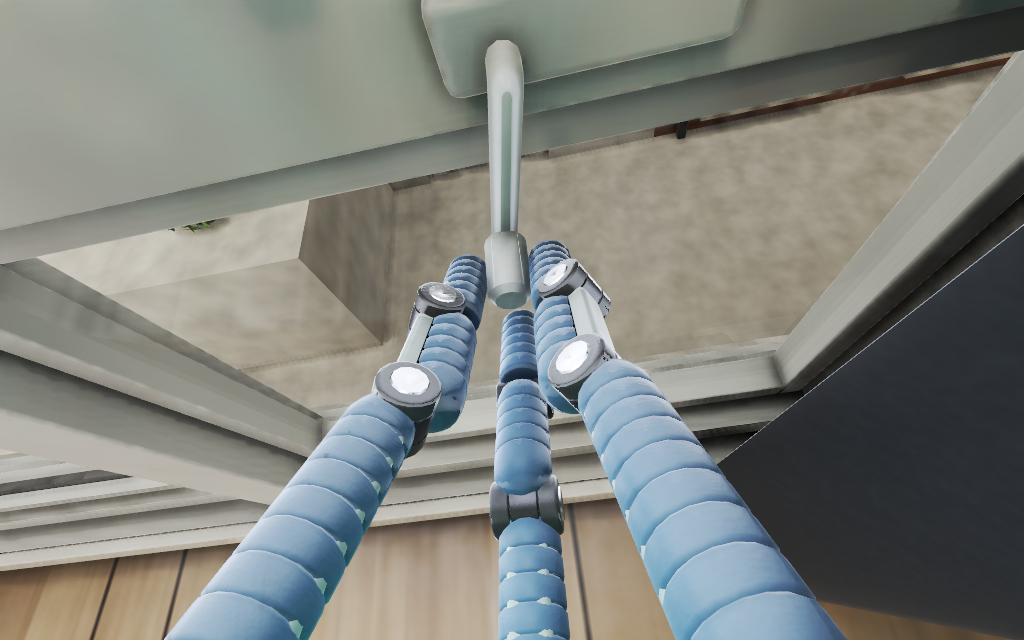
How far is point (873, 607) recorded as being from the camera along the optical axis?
0.300 m

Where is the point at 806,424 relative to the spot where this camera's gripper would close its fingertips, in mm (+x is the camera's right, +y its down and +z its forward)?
(144, 58, 55)

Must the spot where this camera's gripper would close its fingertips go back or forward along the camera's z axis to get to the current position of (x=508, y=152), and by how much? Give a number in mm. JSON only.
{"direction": "back", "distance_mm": 32}

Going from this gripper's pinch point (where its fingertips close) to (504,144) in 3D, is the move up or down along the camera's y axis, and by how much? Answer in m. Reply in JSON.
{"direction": "up", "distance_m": 0.044}

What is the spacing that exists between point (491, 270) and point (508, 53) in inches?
2.64

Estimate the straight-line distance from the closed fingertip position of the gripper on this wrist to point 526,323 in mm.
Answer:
12

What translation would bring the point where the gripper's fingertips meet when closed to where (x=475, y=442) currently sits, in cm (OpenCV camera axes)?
(-5.1, 17.7, 45.9)

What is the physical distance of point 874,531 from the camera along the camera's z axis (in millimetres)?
233

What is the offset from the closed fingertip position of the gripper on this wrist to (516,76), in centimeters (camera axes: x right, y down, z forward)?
(0.1, -5.7, -4.8)

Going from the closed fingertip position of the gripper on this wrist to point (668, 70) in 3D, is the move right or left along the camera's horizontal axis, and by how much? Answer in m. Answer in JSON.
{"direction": "right", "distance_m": 0.054}

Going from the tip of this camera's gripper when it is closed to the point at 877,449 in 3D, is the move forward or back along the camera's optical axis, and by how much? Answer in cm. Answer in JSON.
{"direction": "forward", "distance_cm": 2.6}

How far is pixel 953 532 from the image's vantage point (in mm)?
185

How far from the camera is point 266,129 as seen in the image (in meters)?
0.163

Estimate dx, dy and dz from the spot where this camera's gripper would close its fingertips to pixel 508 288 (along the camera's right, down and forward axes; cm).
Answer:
(-0.2, -0.4, -1.3)

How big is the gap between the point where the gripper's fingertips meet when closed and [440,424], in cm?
7.2

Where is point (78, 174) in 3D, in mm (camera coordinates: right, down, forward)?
(-166, -56, 173)

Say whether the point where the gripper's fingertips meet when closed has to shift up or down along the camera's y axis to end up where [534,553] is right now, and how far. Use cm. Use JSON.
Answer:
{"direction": "down", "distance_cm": 6.2}

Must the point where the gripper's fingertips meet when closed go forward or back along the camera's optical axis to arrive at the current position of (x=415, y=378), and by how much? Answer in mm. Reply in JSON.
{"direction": "back", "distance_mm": 67}
